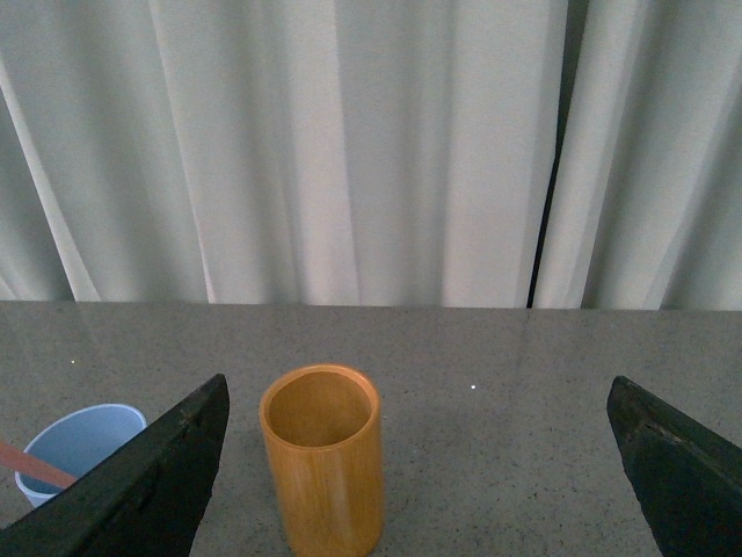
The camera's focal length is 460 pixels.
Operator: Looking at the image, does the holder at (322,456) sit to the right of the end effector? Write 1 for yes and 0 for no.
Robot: 0
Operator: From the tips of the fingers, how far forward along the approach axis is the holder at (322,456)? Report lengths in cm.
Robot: 10.8 cm
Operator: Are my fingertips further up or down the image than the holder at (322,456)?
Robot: up
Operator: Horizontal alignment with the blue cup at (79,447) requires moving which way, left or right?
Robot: left
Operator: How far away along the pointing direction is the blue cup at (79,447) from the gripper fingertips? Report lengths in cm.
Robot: 15.3 cm
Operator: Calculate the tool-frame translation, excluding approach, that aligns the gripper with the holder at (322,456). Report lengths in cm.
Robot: 3.7 cm to the left; 15.4 cm down
